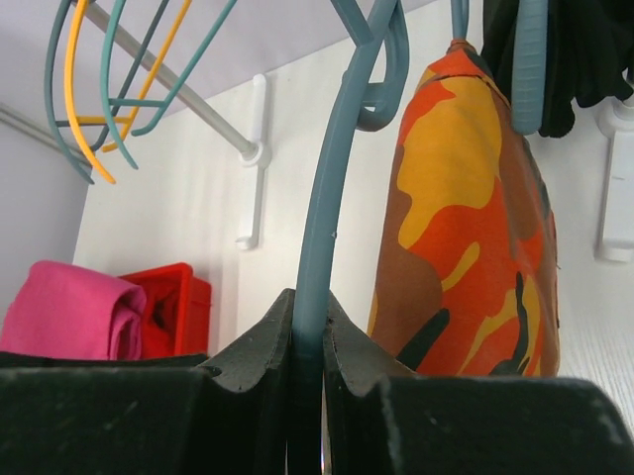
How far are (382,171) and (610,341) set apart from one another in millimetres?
358

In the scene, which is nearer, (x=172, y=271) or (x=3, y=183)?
(x=172, y=271)

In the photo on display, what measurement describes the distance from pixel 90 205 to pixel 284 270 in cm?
60.7

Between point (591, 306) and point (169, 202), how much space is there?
28.95 inches

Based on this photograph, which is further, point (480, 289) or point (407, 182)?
point (407, 182)

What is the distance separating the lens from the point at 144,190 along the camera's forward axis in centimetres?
86.0

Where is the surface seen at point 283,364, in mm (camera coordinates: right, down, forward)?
(-7, 26, 82)

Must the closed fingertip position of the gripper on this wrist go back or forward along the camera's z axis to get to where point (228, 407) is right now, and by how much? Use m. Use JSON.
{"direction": "back", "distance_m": 0.107}

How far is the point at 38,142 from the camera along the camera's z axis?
0.938 m

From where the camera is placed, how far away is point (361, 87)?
0.133 meters

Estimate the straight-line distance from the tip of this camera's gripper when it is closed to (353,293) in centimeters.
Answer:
41.6

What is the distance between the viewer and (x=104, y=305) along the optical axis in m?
0.575

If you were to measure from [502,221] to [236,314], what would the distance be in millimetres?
508

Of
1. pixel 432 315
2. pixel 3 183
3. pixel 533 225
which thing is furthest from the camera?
pixel 3 183

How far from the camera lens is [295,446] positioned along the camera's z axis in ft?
0.317

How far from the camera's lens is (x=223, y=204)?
28.86 inches

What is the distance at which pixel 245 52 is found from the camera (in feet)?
2.495

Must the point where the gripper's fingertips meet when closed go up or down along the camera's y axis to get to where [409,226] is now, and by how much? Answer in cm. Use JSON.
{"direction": "up", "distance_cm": 2.7}

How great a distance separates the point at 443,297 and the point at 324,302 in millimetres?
91

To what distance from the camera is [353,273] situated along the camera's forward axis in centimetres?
56.8

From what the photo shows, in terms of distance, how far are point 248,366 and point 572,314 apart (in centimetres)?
47.1

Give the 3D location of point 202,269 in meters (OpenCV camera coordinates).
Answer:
(-0.207, 0.052, 0.702)

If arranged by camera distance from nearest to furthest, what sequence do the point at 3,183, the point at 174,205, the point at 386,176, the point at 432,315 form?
the point at 432,315
the point at 386,176
the point at 174,205
the point at 3,183

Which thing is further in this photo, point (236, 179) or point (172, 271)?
point (236, 179)

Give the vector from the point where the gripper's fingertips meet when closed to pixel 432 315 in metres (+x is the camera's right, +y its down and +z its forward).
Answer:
(0.055, 0.013, 0.024)

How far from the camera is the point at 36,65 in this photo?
76.6cm

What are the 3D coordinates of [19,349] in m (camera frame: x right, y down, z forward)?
(-0.490, 0.180, 0.631)
